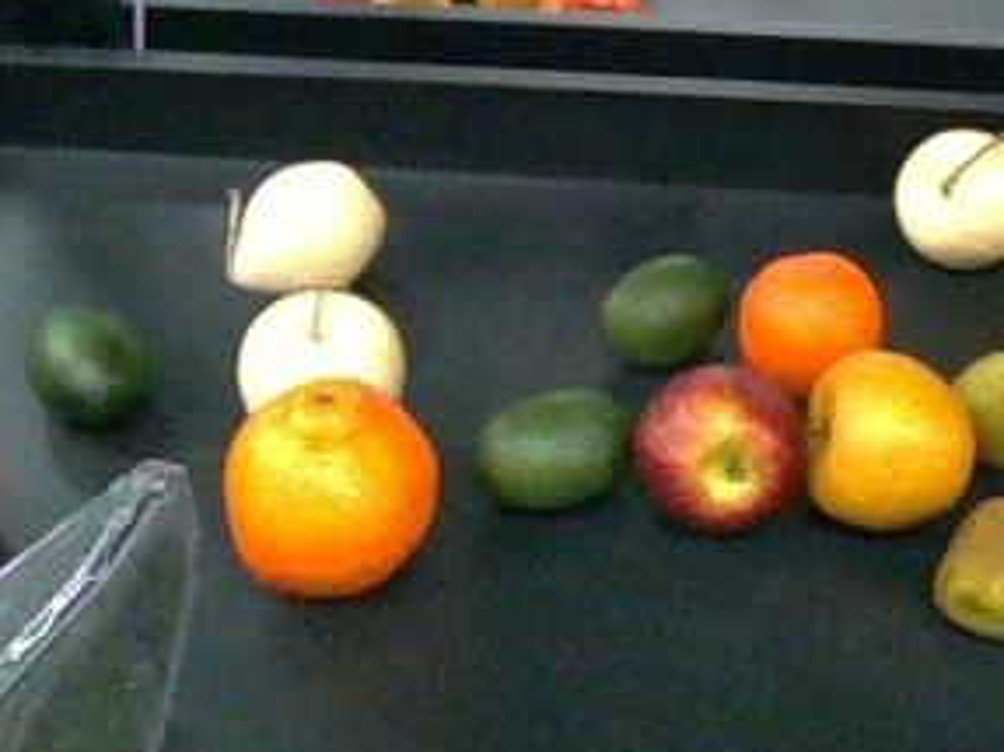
Q1. Find the true width of the red apple at (x=718, y=431).
A) 3.1 inches
B) 0.8 inches
C) 2.0 inches
D) 1.2 inches
A1. A)

Q2. Report the depth value at the red apple at (x=718, y=431).
A) 11.9 inches
B) 26.1 inches
C) 57.3 inches
A2. B)

